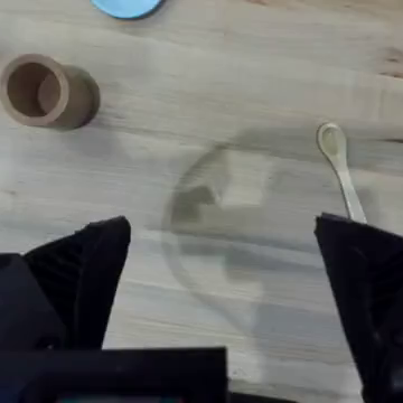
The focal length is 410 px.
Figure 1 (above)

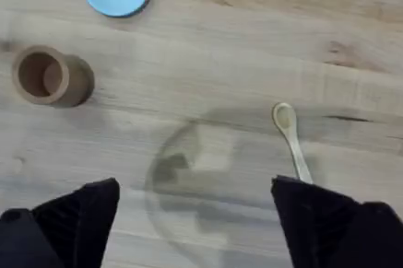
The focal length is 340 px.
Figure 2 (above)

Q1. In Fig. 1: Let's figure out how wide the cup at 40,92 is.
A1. The real-world width of the cup at 40,92 is close to 5.4 cm.

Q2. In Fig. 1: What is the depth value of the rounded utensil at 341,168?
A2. As far as I can tell, the rounded utensil at 341,168 is 39.4 cm from the camera.

